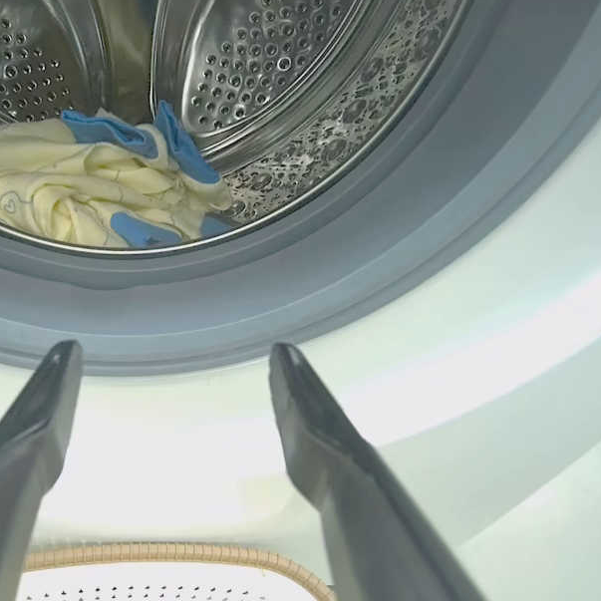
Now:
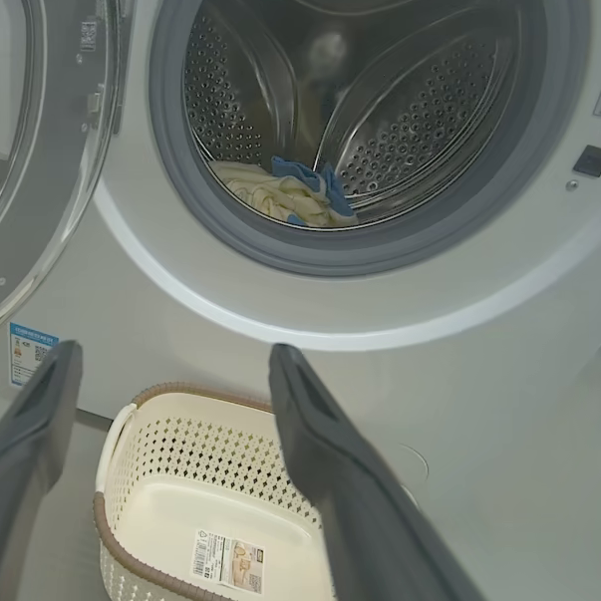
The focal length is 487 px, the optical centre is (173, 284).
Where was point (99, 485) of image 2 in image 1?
out of view
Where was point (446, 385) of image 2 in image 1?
[414, 477]
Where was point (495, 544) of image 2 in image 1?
[473, 565]
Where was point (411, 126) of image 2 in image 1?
[279, 11]
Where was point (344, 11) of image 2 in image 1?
out of view
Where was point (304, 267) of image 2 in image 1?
[135, 368]
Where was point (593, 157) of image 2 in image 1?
out of view
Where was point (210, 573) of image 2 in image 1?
out of view
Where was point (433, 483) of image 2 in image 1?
hidden
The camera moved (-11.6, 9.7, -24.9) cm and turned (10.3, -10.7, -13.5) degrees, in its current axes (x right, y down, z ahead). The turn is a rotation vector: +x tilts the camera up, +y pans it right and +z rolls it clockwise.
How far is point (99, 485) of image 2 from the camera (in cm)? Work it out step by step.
In image 1: out of view, so can't triangulate
Estimated depth: about 41.6 cm
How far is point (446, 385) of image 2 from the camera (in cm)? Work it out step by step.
In image 1: (414, 477)
Lens distortion: small
Corrected for the turn = (414, 477) rotated by (-10.3, 10.7, 13.5) degrees = (498, 697)
Disparity in y = 697 - 385 = 312 px
Pixels from centre = 697 - 284 = 413 px
Depth = (focal length * move down - pixels from centre * move ahead) / disparity = (487 * 9.7 - 413 * (-24.9)) / 312 = (4723.9 - (-10283.7)) / 312 = 15007.6 / 312 = 48.1 cm
